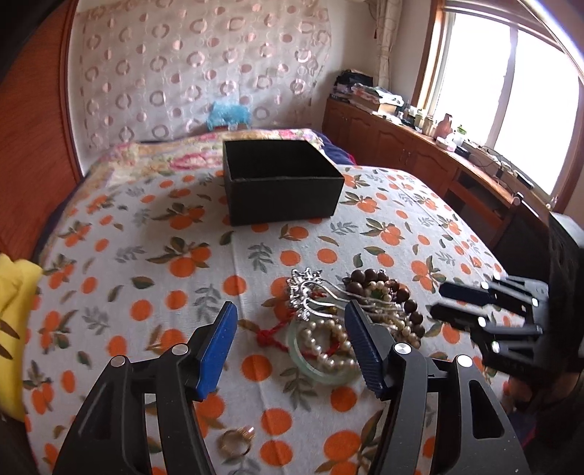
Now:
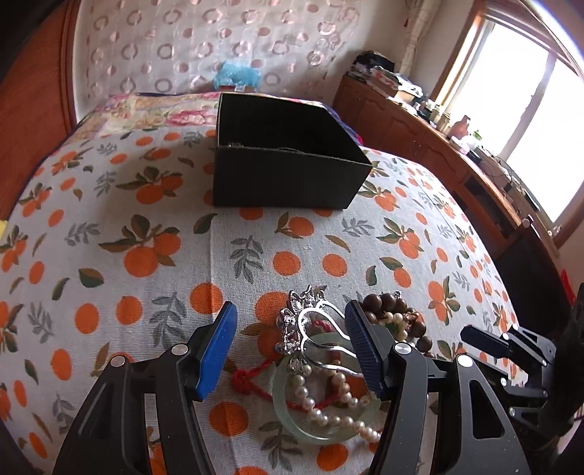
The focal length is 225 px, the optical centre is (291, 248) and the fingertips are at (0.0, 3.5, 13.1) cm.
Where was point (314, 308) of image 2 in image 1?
[312, 280]
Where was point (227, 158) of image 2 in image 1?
[237, 190]
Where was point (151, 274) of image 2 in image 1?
[191, 275]
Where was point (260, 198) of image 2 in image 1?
[265, 216]
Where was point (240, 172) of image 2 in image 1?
[248, 199]
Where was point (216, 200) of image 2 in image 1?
[233, 221]
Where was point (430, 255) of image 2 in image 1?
[411, 241]
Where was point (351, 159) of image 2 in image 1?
[329, 177]
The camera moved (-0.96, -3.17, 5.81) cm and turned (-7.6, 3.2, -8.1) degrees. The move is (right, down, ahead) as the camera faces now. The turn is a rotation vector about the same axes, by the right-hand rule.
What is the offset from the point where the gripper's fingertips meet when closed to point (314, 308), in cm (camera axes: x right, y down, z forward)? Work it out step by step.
Same point in image 1: (312, 280)
Lens distortion: small
With the camera's turn undone = (312, 280) rotated by (7.6, -3.2, 8.1) degrees = (297, 252)
Parallax in y = 252 − 308 = -56 px
Pixels from centre = 252 − 248 = 4 px
Depth = (focal length × move down − pixels from centre × move ahead) / parallax = (225 × (-3.17) − 4 × 5.81) / (-56) = (-713.25 − 23.24) / (-56) = -736.49 / (-56) = 13.2 cm
Right of the camera = (x − centre x) × depth / focal length = (314 − 291) × 13.2 / 225 = 1.3 cm
Down from the camera = (y − centre y) × depth / focal length = (308 − 248) × 13.2 / 225 = 3.5 cm
Offset = (right, down, depth) − fingertips = (1.3, 3.5, 13.2) − (0.0, 3.5, 13.1) = (1.3, 0.0, 0.1) cm
Between the fingers? yes
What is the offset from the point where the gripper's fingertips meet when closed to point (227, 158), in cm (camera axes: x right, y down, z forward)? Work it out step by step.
Same point in image 1: (237, 190)
Lens distortion: too large to triangulate
Depth by eye ≈ 13.7 cm
Right of the camera ≈ -4.3 cm
Down from the camera ≈ -6.0 cm
Offset = (right, down, depth) − fingertips = (-4.3, -6.0, 13.7) − (0.0, 3.5, 13.1) = (-4.3, -9.5, 0.6) cm
Between the fingers? no
